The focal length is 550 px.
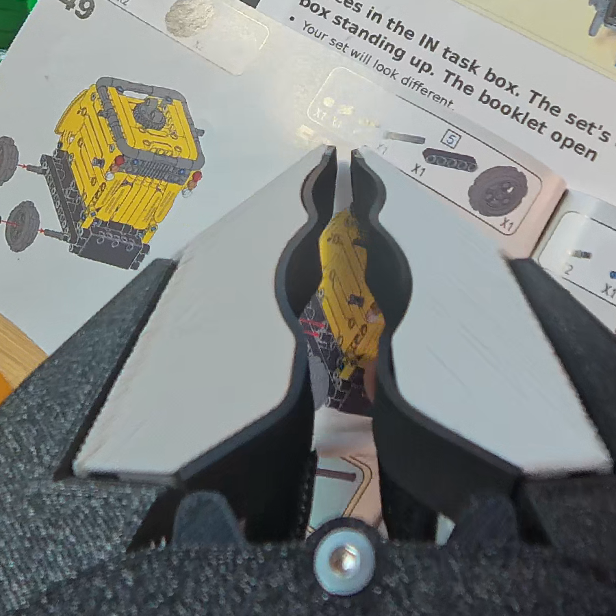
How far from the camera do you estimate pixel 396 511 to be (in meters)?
0.159

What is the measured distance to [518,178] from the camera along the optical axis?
144 millimetres

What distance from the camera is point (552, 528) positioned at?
6.2 centimetres

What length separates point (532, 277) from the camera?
3.50 inches

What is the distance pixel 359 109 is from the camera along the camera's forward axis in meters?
0.151

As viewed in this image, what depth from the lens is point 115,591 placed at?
0.187ft

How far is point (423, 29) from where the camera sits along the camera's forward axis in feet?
0.509

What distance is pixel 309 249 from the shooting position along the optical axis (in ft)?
0.335
